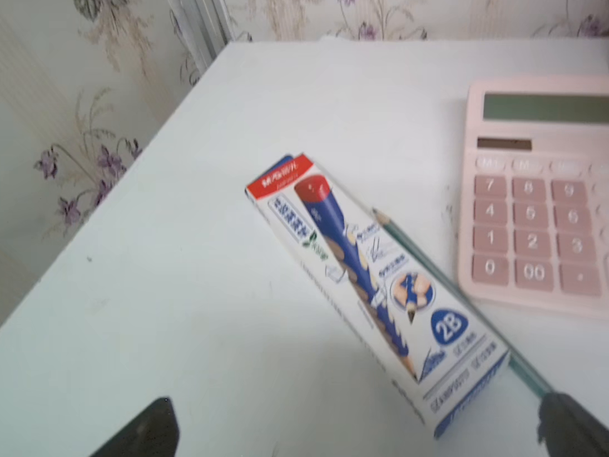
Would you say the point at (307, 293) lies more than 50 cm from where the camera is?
nope
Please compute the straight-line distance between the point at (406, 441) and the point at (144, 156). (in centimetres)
approximately 29.3 cm
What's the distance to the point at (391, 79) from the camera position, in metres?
approximately 0.338 m
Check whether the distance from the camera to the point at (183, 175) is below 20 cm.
nope
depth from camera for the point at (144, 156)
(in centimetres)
approximately 34.5 cm
